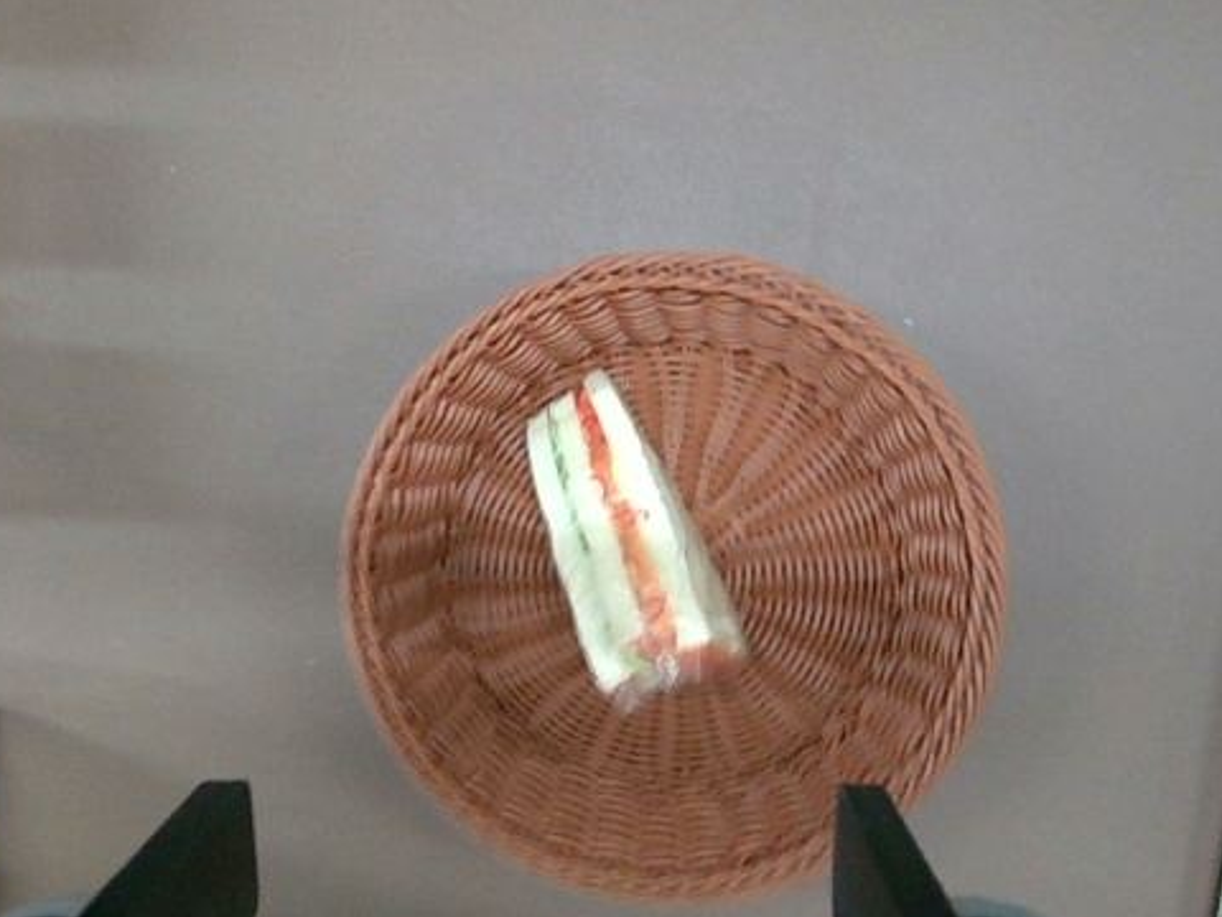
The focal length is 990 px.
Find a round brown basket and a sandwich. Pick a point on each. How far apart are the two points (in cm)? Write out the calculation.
Round brown basket: pixel (861, 584), depth ≈ 47.5 cm
Sandwich: pixel (625, 541), depth ≈ 38.9 cm
Offset across the image ≈ 11.7 cm
Depth offset = 47.5 - 38.9 = 8.6 cm
Straight-line distance = √(offset across the image² + depth offset²) = √(11.7² + 8.6²) = 14.5 cm
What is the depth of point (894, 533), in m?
0.472
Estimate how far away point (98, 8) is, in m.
0.480
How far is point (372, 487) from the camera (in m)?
0.440
